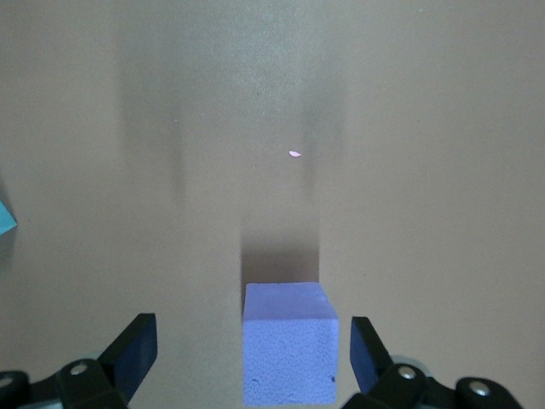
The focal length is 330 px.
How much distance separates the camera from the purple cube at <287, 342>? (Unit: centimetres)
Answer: That's 20.3 cm.
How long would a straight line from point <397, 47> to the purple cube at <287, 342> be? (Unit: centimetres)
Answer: Just about 22.3 cm.
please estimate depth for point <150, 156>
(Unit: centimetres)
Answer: Depth: 24.3 cm.
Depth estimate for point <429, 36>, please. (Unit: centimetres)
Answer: Roughly 24.5 cm.
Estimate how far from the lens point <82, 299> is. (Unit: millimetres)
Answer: Approximately 254 mm.
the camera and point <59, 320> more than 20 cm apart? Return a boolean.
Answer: true
